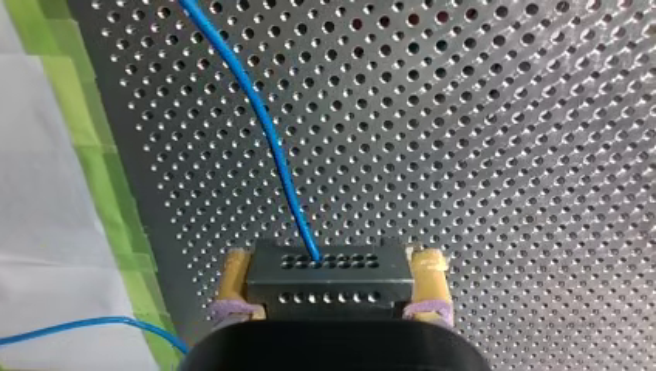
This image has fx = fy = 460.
1. Range to the black connector seen at 325,285?
[A] 0.113 meters
[B] 0.196 meters
[A]
2. Depth estimate for the spot at 483,153, please.
[A] 0.385 meters
[B] 1.395 meters
[C] 0.732 meters
[A]
3. The spot at 13,220 to the black connector seen at 325,285, how far?
[A] 0.907 meters
[B] 0.508 meters
[C] 0.285 meters
[D] 1.620 meters
[B]
4. depth of the spot at 110,25
[A] 0.227 meters
[B] 0.354 meters
[B]
5. Less than 0.2 meters from the camera: is that where the spot at 13,220 is?
[A] No
[B] Yes
[A]
6. Is the spot at 62,228 less than 0.9 meters from the camera?
[A] Yes
[B] No
[A]
